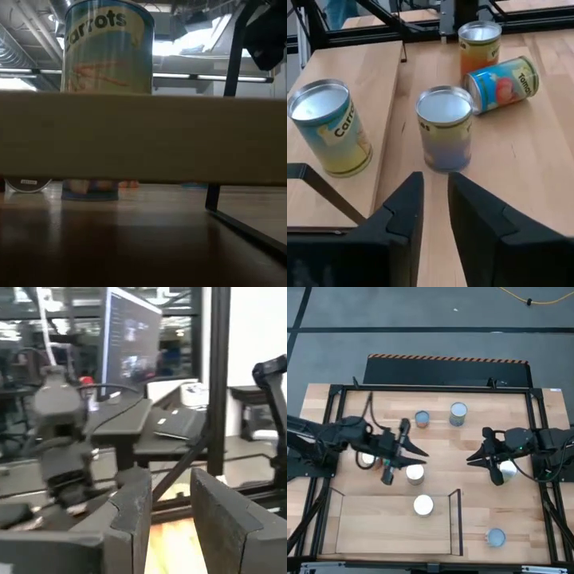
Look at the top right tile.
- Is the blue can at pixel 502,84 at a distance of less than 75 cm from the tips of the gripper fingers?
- Yes
